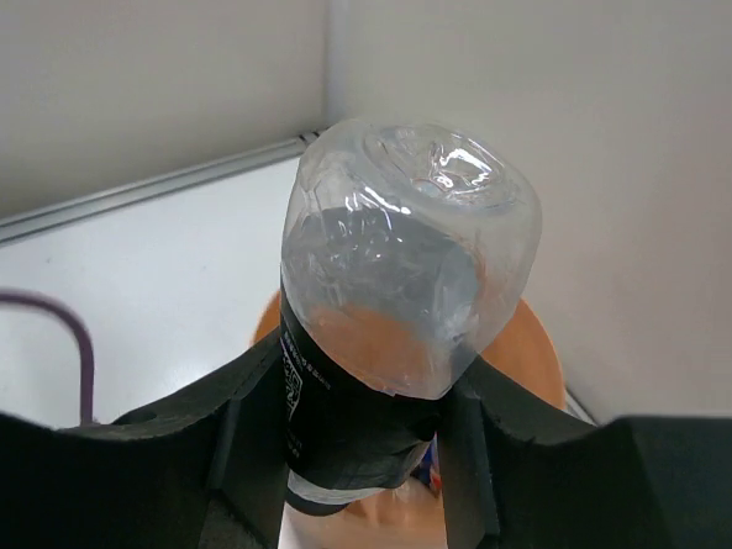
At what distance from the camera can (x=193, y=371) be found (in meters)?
0.589

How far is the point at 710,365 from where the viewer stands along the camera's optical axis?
44.2 centimetres

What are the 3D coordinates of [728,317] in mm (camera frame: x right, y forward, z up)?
(320, 410, -38)

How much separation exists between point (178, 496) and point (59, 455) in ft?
0.074

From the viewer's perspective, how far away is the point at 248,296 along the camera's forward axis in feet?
2.171

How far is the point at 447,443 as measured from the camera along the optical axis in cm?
11.4

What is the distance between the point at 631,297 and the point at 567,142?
0.175m

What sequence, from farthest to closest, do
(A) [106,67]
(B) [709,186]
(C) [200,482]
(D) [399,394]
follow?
(A) [106,67] > (B) [709,186] > (D) [399,394] > (C) [200,482]

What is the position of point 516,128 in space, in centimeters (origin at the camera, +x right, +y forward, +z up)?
(17.1, 54.0, 16.5)

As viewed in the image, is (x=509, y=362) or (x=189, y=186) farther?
(x=189, y=186)

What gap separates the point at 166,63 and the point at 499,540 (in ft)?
2.565

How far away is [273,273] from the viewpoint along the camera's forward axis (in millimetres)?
690

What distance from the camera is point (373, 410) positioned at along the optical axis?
0.103 meters

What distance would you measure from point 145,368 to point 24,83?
39.8 centimetres

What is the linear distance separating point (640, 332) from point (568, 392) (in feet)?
0.555

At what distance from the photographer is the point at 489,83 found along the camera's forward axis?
550 mm

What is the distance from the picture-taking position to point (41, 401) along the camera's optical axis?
1.804 ft

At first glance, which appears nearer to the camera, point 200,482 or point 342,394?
point 200,482

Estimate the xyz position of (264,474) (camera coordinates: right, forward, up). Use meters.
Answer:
(-0.022, 0.106, -0.043)

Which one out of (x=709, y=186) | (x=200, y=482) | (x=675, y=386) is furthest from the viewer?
(x=675, y=386)

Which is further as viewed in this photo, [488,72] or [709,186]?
[488,72]

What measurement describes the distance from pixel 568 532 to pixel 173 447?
0.047 meters

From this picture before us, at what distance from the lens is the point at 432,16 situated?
0.590m
